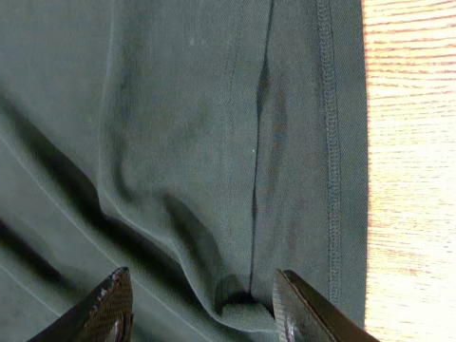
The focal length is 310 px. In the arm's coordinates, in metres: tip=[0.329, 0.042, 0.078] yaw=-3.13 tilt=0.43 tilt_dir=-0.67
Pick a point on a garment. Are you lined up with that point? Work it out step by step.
Garment: at (140, 128)
Spot straight below the gripper: (262, 206)
Gap right in the picture: about -0.081 m
Gap up in the picture: about 0.044 m
Picture right, in the arm's axes = (cos(yaw), sin(yaw)) = (cos(-3.13), sin(-3.13)) = (-1.000, -0.012)
Picture up, in the arm's axes = (-sin(yaw), cos(yaw)) = (0.012, -1.000)
Move = gap right * picture right + gap up * picture up = -0.081 * (-1.000, -0.012) + 0.044 * (0.012, -1.000) = (0.082, -0.043) m
Goal = tip + move = (0.329, 0.042) + (0.082, -0.043) = (0.411, -0.001) m
Length of the move = sqrt(0.082^2 + (-0.043)^2) = 0.093 m
Lined up (within 0.02 m)? 0.093 >= 0.02, so no
